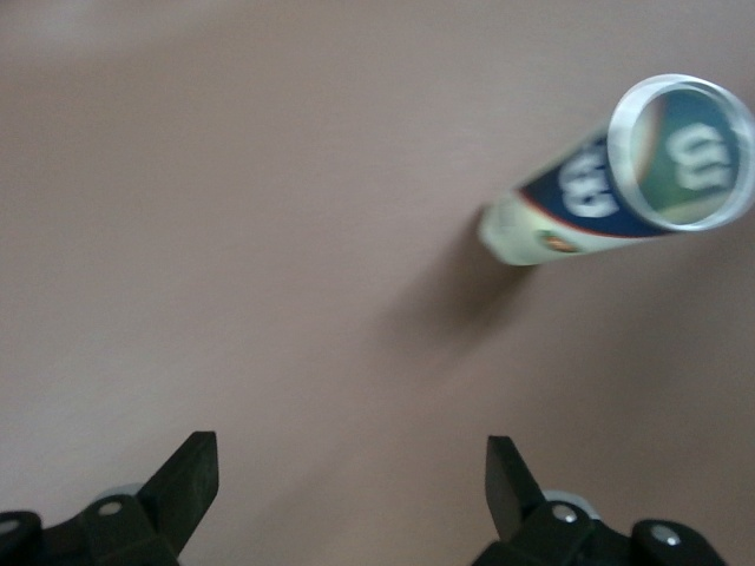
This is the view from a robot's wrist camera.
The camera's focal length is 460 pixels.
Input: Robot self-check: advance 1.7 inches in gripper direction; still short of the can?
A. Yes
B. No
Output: A.
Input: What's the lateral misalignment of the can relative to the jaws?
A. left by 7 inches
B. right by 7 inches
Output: B.
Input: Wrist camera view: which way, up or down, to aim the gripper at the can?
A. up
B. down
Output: A.
